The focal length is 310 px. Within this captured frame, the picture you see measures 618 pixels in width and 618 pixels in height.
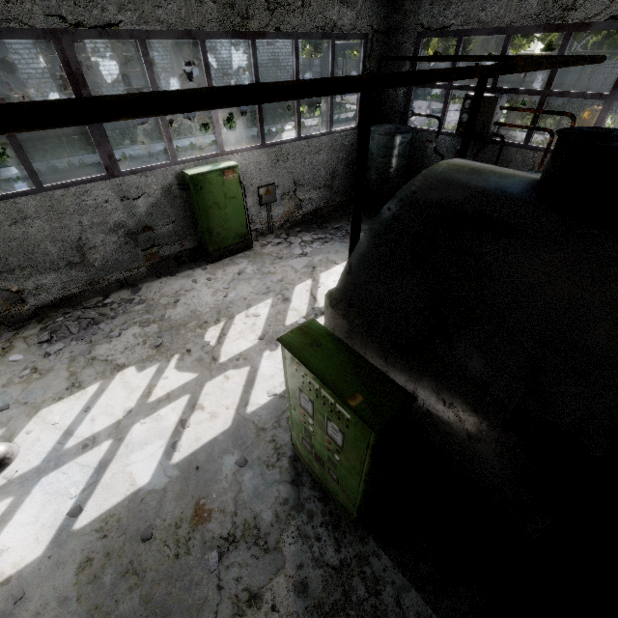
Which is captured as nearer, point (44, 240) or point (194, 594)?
point (194, 594)

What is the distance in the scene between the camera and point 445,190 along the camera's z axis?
3.07 meters

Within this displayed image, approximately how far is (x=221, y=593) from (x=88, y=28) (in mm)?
9077

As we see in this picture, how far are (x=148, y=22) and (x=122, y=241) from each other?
14.8 ft

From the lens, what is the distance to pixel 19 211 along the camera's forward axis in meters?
6.19

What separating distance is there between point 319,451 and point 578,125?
79.5 ft

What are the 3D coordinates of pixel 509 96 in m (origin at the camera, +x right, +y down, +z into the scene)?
(21.95, -23.32, 33.84)

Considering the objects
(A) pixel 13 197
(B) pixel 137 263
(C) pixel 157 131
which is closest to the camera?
(A) pixel 13 197

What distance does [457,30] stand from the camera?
8391mm

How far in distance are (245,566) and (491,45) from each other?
49.8m

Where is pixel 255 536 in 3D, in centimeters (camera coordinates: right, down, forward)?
(-68, 290, 394)

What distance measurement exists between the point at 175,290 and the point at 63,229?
8.58 ft

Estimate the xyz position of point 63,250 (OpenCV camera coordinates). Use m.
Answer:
(-5.55, -1.32, 6.97)

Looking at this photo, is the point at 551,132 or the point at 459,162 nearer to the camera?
the point at 459,162

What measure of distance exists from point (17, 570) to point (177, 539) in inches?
73.0

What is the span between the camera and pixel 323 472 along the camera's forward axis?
3.96m

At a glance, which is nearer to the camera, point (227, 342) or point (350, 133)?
point (227, 342)

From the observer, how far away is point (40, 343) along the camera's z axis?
661cm

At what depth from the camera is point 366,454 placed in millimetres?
2758

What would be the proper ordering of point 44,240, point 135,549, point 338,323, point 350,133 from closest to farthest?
point 338,323, point 135,549, point 44,240, point 350,133

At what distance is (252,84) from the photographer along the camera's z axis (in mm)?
2172

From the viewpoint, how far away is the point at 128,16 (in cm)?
584

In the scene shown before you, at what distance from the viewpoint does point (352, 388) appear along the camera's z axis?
8.86 ft
